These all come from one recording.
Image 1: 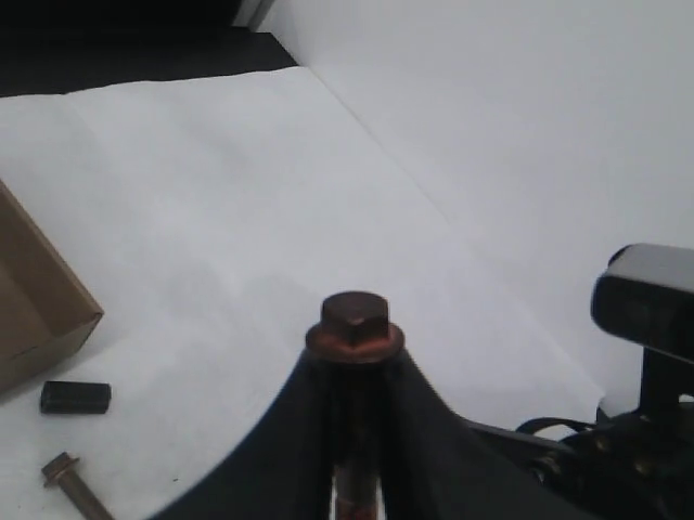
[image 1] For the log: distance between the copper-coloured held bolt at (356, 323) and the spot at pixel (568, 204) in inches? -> 22.0 in
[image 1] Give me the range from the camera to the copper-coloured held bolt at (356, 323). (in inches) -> 3.7 in
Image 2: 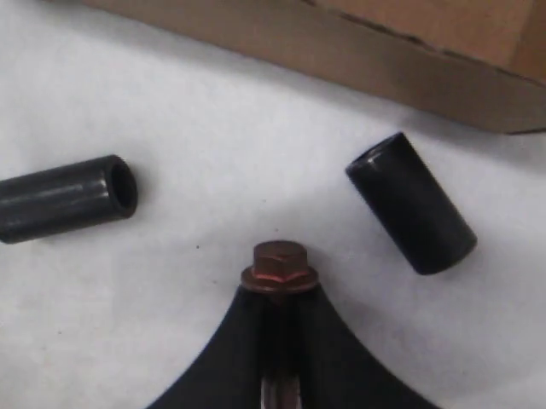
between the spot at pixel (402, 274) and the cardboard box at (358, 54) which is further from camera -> the spot at pixel (402, 274)
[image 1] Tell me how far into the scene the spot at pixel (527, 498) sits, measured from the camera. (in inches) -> 2.5 in
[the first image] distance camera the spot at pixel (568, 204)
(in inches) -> 23.4 in
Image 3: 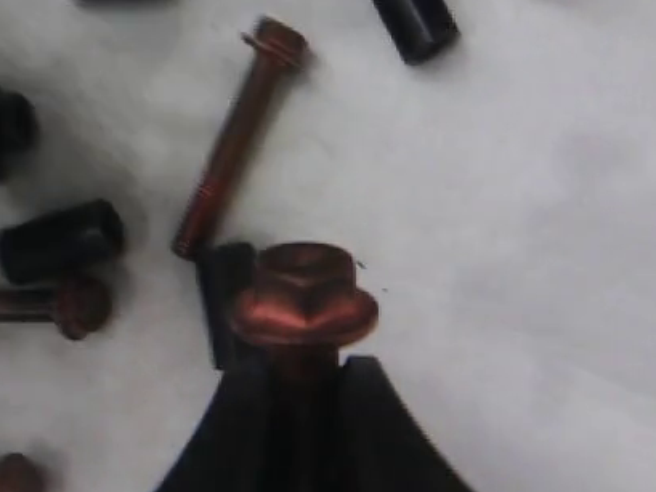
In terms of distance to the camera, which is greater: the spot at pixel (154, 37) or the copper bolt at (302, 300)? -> the spot at pixel (154, 37)
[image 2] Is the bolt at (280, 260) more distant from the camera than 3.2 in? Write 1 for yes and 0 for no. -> 1
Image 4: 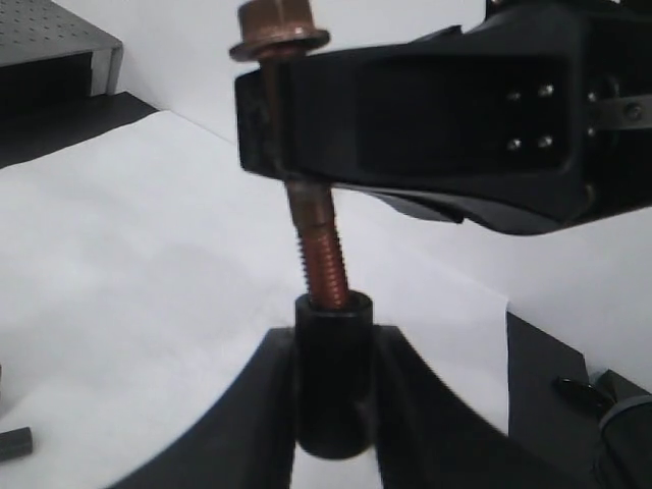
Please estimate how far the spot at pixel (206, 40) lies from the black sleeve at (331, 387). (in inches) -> 25.9 in
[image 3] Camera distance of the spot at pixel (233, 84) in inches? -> 9.7 in
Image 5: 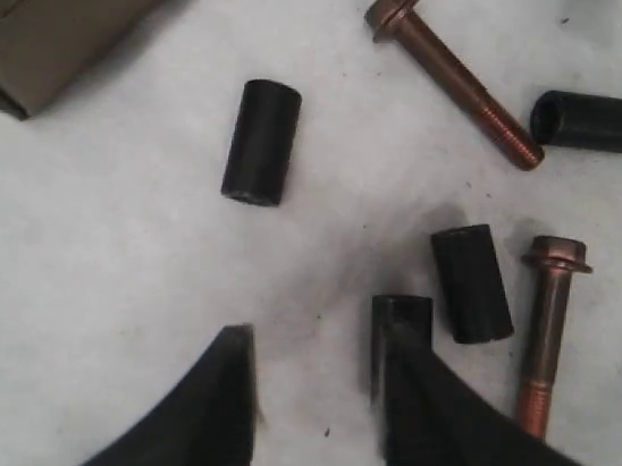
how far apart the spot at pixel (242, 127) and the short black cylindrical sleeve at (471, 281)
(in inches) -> 2.9 in
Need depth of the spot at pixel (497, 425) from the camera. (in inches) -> 3.1 in
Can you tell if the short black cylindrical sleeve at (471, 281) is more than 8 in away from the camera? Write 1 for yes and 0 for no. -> 0
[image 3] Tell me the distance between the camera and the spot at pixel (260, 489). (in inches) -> 3.3 in
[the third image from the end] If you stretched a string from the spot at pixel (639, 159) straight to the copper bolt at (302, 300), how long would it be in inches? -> 7.0 in
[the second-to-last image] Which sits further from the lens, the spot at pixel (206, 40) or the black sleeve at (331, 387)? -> the spot at pixel (206, 40)
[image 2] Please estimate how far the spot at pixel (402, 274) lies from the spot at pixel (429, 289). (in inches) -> 0.4 in
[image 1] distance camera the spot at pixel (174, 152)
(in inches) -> 18.3 in
